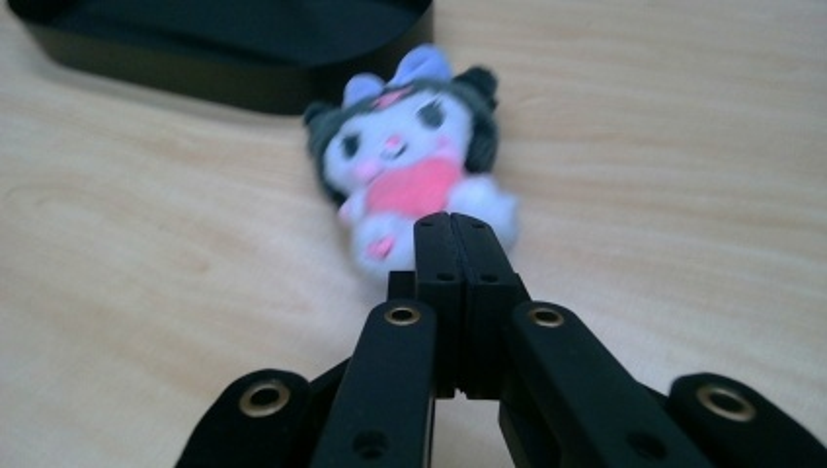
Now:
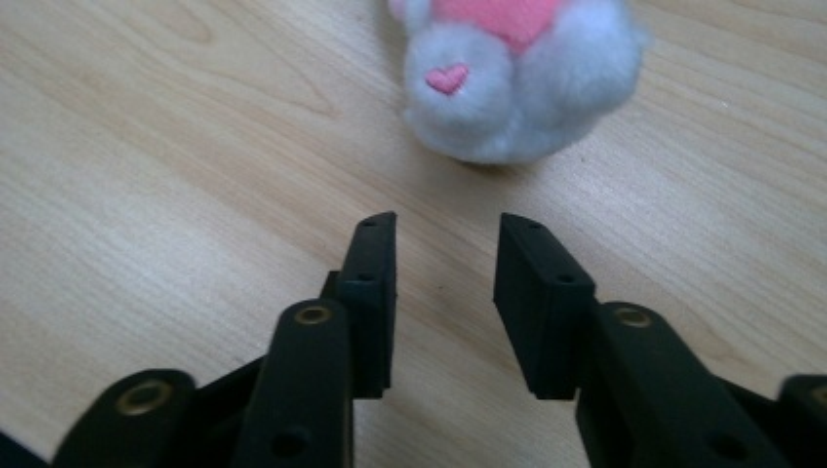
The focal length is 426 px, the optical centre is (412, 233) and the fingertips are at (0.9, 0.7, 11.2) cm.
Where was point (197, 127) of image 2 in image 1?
[188, 339]
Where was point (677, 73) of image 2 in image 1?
[573, 237]
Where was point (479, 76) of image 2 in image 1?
[400, 242]
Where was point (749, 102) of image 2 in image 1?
[636, 246]
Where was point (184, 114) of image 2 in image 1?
[177, 329]
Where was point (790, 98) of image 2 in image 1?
[665, 239]
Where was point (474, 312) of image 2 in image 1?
out of view
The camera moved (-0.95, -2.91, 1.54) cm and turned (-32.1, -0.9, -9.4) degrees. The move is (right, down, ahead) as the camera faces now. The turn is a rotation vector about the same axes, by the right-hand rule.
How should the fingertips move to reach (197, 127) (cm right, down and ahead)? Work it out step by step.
Match in image 1: (188, 339)
Lens distortion: small
With the camera's turn undone = (188, 339) rotated by (32.1, 0.9, 9.4) degrees = (192, 54)
Parallax in y = 54 − 127 = -73 px
Pixels from centre = 54 − 233 = -179 px
Depth = (focal length × move down − pixels from centre × move ahead) ÷ parallax = (426 × (-2.91) − (-179) × 1.54) ÷ (-73) = (-1239.66 − (-275.66)) ÷ (-73) = -964 ÷ (-73) = 13.2 cm
Right of the camera = (x − centre x) × depth ÷ focal length = (197 − 412) × 13.2 ÷ 426 = -6.7 cm
Down from the camera = (y − centre y) × depth ÷ focal length = (127 − 233) × 13.2 ÷ 426 = -3.3 cm
Offset = (right, down, depth) − fingertips = (-6.7, -3.3, 13.2) − (0.9, 0.7, 11.2) = (-7.6, -4.0, 2.0) cm
Would the fingertips close on that exact spot? no
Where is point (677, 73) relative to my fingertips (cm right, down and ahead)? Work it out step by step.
Match in image 1: (573, 237)
Lens distortion: small
With the camera's turn undone = (573, 237) rotated by (32.1, 0.9, 9.4) degrees = (625, 6)
Parallax in y = 6 − 73 = -67 px
Pixels from centre = 6 − 233 = -227 px
Depth = (focal length × move down − pixels from centre × move ahead) ÷ parallax = (426 × (-2.91) − (-227) × 1.54) ÷ (-67) = (-1239.66 − (-349.58)) ÷ (-67) = -890.08 ÷ (-67) = 13.3 cm
Right of the camera ≈ 8.4 cm
Down from the camera ≈ -5.1 cm
Offset = (right, down, depth) − fingertips = (8.4, -5.1, 13.3) − (0.9, 0.7, 11.2) = (7.5, -5.8, 2.1) cm
Would the fingertips close on that exact spot? no
